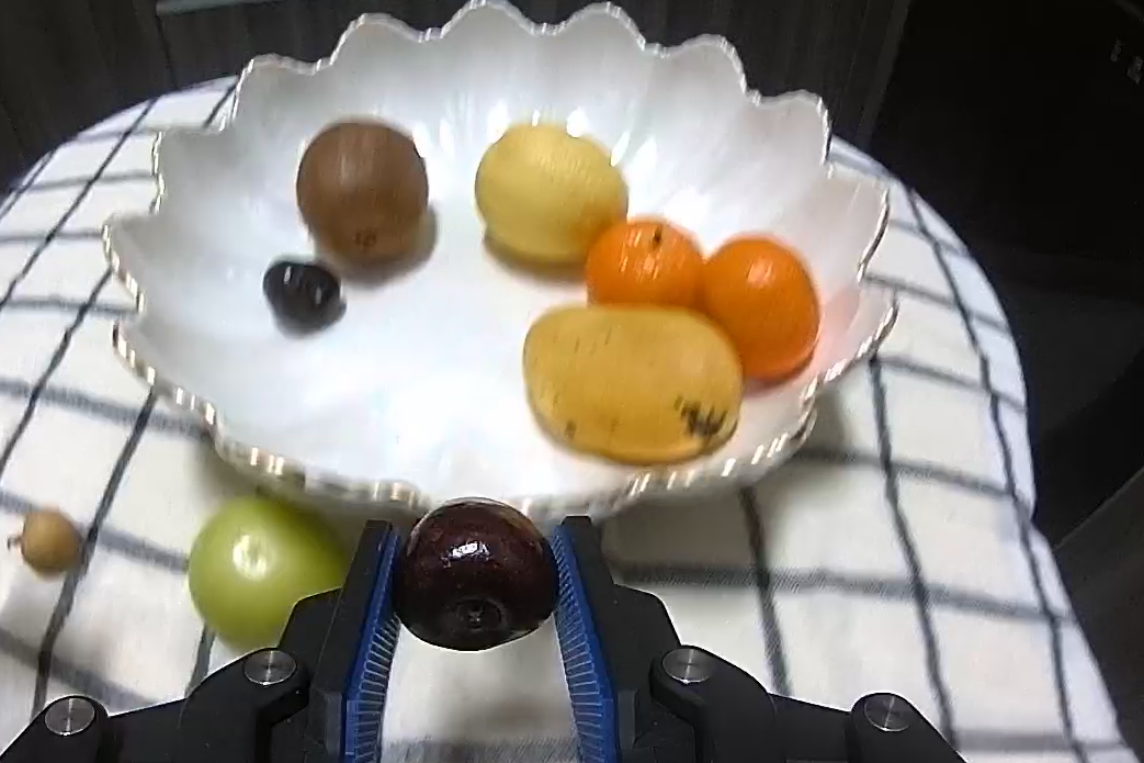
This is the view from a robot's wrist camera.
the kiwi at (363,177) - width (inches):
2
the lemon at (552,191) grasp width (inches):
2
